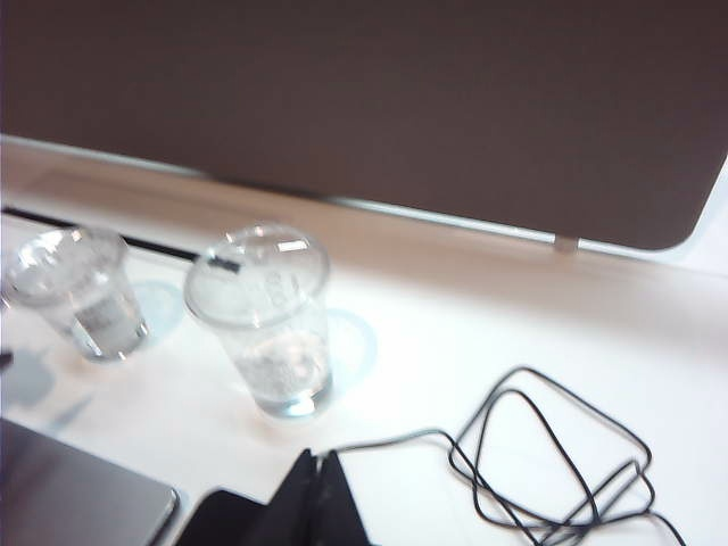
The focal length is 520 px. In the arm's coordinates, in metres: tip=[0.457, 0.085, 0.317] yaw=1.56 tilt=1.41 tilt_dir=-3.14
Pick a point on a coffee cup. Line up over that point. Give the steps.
Coffee cup: at (80, 291)
Going straight down, the gripper lands: below the picture
Offset right in the picture: about -0.238 m
Offset up in the picture: about 0.245 m
Picture right, in the arm's axes = (cos(yaw), sin(yaw)) = (cos(1.56), sin(1.56)) = (0.011, 1.000)
Picture up, in the arm's axes = (-sin(yaw), cos(yaw)) = (-1.000, 0.011)
Move = offset right * picture right + offset up * picture up = -0.238 * (0.011, 1.000) + 0.245 * (-1.000, 0.011) = (-0.248, -0.235) m
Target = tip + move = (0.457, 0.085) + (-0.248, -0.235) = (0.209, -0.150) m
Length of the move = sqrt((-0.248)^2 + (-0.235)^2) = 0.342 m
Lined up to begin with (within 0.02 m)? 0.342 >= 0.02, so no
